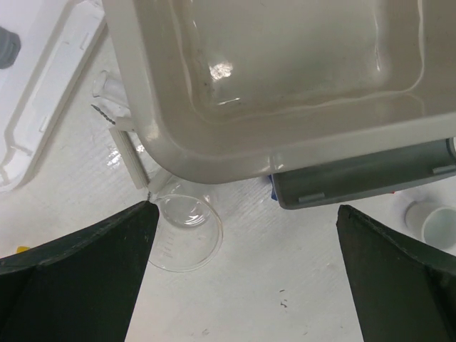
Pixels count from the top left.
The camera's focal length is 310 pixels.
### are your jaws right of the small white cup? Return JSON.
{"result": false}

### If the robot picked up the white lid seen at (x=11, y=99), would it need to carry it left or right to reach the small white cup? Return JSON.
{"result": "right"}

### in the photo, does the small white cup have to go down or up to get to the white lid? Return JSON.
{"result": "up"}

### Does 5 cm of forward motion overshoot the small white cup, in terms of where the gripper's fingertips end up? Return JSON.
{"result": false}

